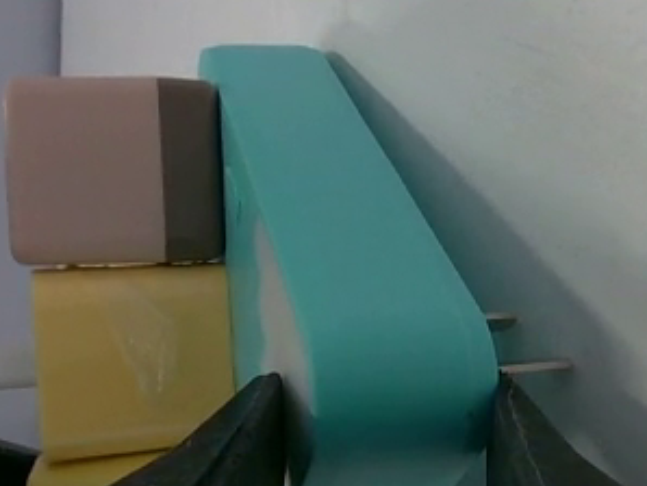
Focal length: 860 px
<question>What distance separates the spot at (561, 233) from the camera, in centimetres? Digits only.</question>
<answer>14.6</answer>
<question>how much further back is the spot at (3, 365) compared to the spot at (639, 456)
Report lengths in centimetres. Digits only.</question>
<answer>6.4</answer>
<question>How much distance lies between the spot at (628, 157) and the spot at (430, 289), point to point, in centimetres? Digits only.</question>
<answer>3.8</answer>
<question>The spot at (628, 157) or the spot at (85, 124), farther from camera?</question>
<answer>spot at (85, 124)</answer>
